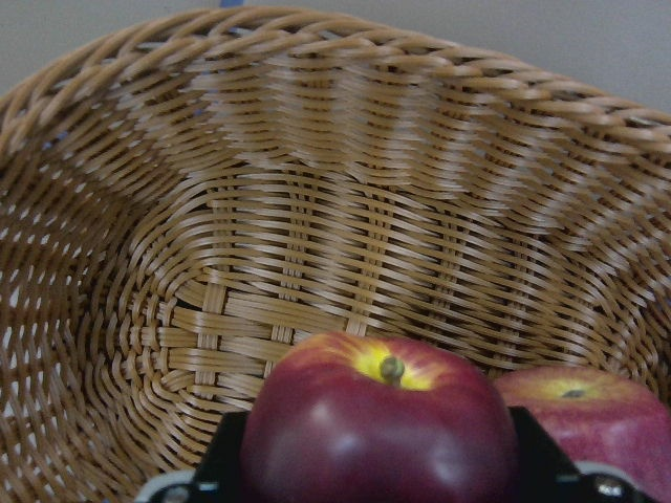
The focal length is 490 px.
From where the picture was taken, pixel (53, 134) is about 15.7 cm away.
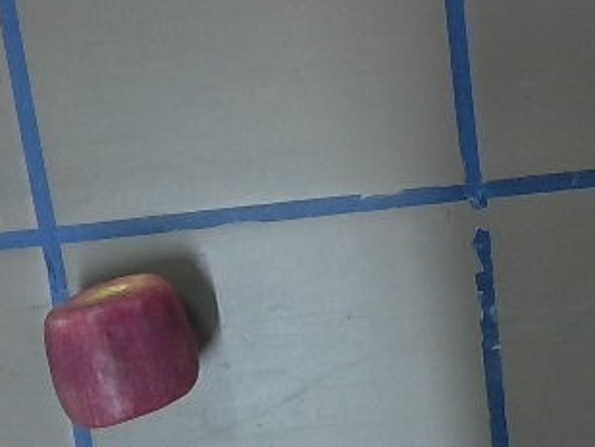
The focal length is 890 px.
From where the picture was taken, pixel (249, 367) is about 51.5 cm away.
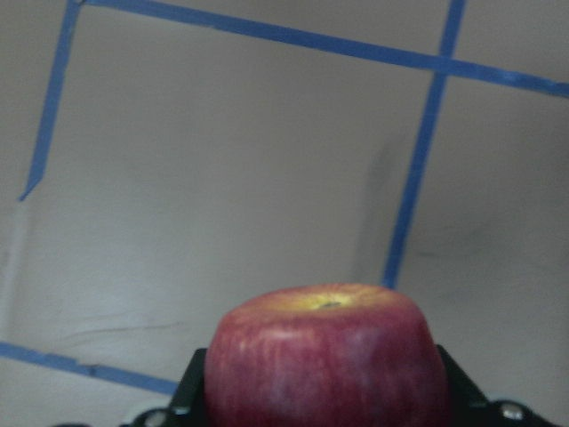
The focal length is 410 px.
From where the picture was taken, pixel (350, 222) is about 26.6 cm away.
